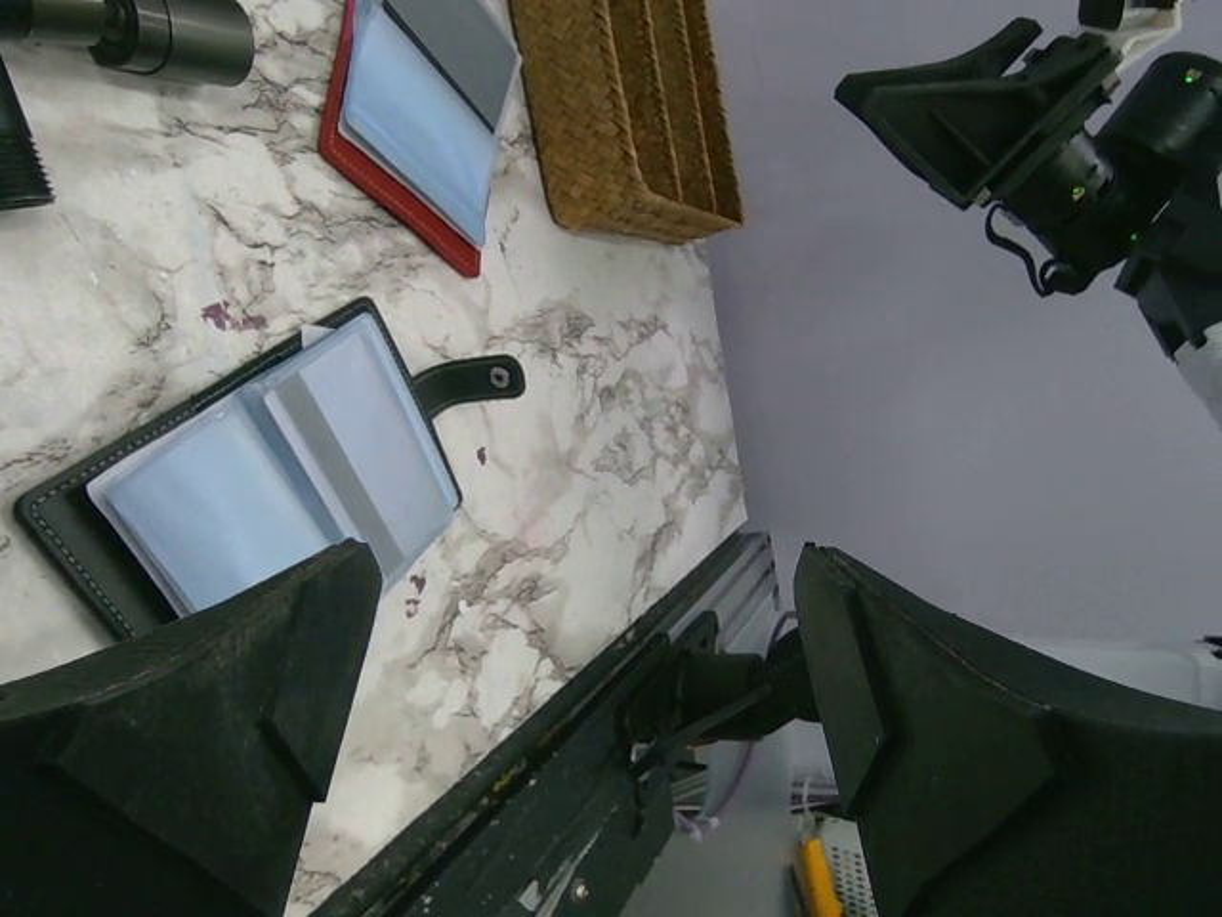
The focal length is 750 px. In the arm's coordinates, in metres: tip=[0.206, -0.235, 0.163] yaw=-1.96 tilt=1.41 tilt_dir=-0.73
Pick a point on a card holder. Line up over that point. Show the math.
Card holder: pixel (83, 545)
Going straight down, the gripper lands at: (138, 606)
Gap right in the image ≈ -0.018 m
Gap up in the image ≈ 0.014 m
Image right, in the arm's axes = (cos(yaw), sin(yaw)) = (cos(-1.96), sin(-1.96)) = (-0.379, -0.925)
Image up, in the arm's axes = (-sin(yaw), cos(yaw)) = (0.925, -0.379)
Move = gap right × image right + gap up × image up = -0.018 × (-0.379, -0.925) + 0.014 × (0.925, -0.379) = (0.020, 0.011) m
Target = tip + move = (0.206, -0.235) + (0.020, 0.011) = (0.226, -0.224) m
Length of the move = √(0.020² + 0.011²) = 0.023 m
Already lined up (within 0.02 m)? 0.023 ≥ 0.02, so no
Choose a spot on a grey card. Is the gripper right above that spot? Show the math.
Grey card: pixel (455, 33)
Going straight down, the gripper lands at: (138, 606)
Gap right in the image ≈ 0.086 m
Gap up in the image ≈ 0.287 m
Image right, in the arm's axes = (cos(yaw), sin(yaw)) = (cos(-1.96), sin(-1.96)) = (-0.379, -0.925)
Image up, in the arm's axes = (-sin(yaw), cos(yaw)) = (0.925, -0.379)
Move = gap right × image right + gap up × image up = 0.086 × (-0.379, -0.925) + 0.287 × (0.925, -0.379) = (0.233, -0.188) m
Target = tip + move = (0.206, -0.235) + (0.233, -0.188) = (0.439, -0.423) m
Length of the move = √(0.233² + (-0.188)²) = 0.299 m
Lined up (within 0.02 m)? 0.299 ≥ 0.02, so no
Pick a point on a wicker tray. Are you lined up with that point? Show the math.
Wicker tray: pixel (663, 148)
Going straight down, the gripper lands at: (138, 606)
Gap right in the image ≈ 0.258 m
Gap up in the image ≈ 0.338 m
Image right, in the arm's axes = (cos(yaw), sin(yaw)) = (cos(-1.96), sin(-1.96)) = (-0.379, -0.925)
Image up, in the arm's axes = (-sin(yaw), cos(yaw)) = (0.925, -0.379)
Move = gap right × image right + gap up × image up = 0.258 × (-0.379, -0.925) + 0.338 × (0.925, -0.379) = (0.215, -0.367) m
Target = tip + move = (0.206, -0.235) + (0.215, -0.367) = (0.421, -0.602) m
Length of the move = √(0.215² + (-0.367)²) = 0.425 m
Lined up (within 0.02 m)? 0.425 ≥ 0.02, so no
